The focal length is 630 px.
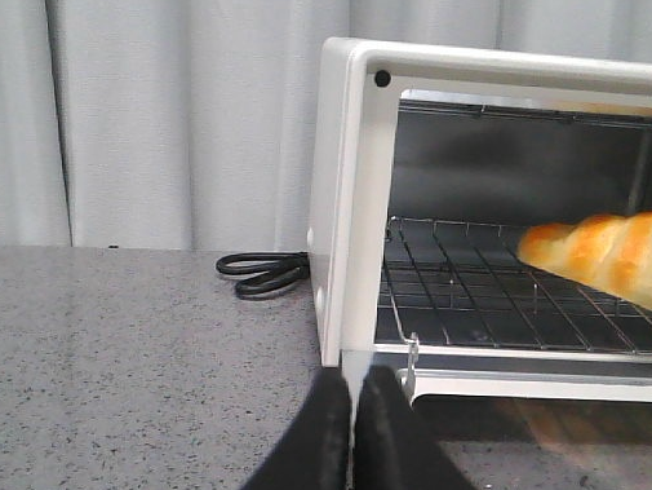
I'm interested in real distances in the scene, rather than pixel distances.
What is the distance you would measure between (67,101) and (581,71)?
464mm

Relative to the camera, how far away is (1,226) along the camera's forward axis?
2.090 ft

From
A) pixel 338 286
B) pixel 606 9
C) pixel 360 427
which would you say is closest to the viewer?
pixel 360 427

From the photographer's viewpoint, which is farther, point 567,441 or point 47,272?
point 47,272

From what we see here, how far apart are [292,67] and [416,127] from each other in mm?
128

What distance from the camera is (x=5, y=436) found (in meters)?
0.351

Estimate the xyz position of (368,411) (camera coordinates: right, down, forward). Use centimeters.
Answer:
(0.7, 2.5, 9.7)

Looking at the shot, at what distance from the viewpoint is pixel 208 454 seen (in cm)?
34.3

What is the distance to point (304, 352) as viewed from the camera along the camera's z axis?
0.456 m

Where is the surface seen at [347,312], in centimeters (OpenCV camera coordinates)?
(1.2, 3.8, 35.5)

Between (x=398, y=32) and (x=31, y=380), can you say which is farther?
(x=398, y=32)

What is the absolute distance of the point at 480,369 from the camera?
0.352 m

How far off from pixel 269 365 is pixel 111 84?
1.026ft

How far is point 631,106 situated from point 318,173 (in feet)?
0.720

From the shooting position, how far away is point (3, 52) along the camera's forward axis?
1.883ft

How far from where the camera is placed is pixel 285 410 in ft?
1.264

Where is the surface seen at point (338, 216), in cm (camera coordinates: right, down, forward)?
(0.7, -1.5, 33.0)

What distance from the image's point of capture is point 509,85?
1.009ft

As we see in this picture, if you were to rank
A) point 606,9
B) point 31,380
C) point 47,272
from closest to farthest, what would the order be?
1. point 31,380
2. point 606,9
3. point 47,272

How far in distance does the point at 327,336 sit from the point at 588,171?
0.348 m

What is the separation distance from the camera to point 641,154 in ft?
1.875

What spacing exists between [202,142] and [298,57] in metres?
0.128

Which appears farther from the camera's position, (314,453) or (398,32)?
(398,32)
